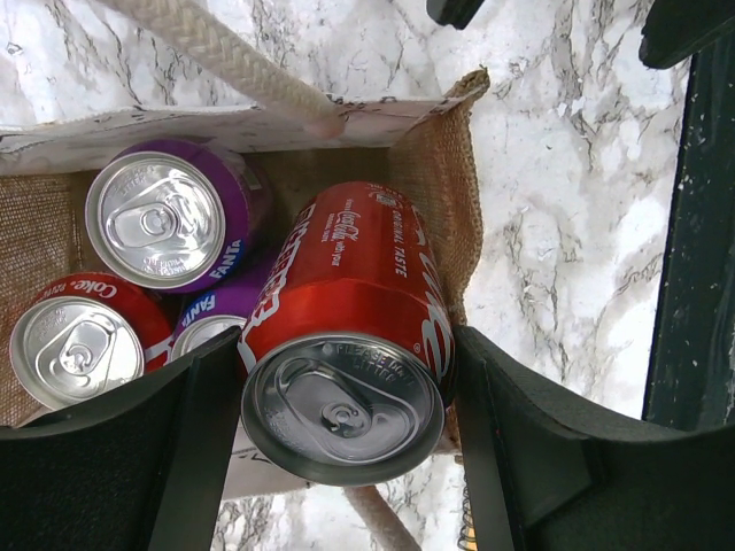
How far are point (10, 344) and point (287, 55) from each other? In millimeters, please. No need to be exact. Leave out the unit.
209
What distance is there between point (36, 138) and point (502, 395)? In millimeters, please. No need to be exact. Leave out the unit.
160
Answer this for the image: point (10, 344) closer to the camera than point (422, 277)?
no
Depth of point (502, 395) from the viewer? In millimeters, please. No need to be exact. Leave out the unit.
90
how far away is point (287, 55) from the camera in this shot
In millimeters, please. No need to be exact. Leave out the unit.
270
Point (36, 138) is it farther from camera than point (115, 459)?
yes
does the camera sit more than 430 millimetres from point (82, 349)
no
